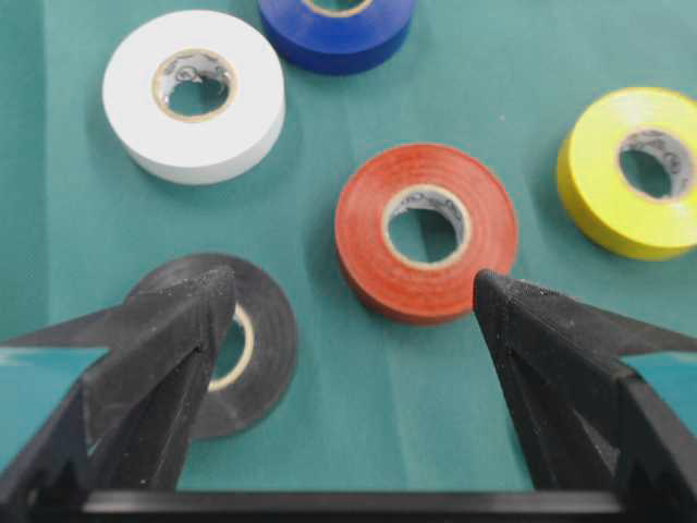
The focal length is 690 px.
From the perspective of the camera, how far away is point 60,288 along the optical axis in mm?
283

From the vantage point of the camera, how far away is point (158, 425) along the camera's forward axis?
0.133 m

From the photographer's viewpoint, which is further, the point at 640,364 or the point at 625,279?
the point at 625,279

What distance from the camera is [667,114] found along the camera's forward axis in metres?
0.297

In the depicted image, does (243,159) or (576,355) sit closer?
(576,355)

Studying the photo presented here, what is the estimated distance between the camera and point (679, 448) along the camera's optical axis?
0.271 ft

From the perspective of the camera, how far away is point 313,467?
0.267 m

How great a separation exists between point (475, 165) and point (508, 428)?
108 mm

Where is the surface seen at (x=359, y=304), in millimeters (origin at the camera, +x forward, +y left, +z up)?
(288, -9, -20)

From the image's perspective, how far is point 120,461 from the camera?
0.128 m

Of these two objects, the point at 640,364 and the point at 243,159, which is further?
the point at 243,159

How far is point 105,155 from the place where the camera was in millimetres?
303

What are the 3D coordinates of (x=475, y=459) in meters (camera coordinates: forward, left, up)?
(0.272, -0.054, -0.079)

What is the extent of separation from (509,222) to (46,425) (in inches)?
8.74

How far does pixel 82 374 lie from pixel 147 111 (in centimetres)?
21.0

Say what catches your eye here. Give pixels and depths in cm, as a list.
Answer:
- orange roll (425, 233): 30.0 cm
- black roll (263, 349): 26.2 cm

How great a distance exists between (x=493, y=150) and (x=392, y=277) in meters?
0.086

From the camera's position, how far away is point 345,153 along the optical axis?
12.20 inches
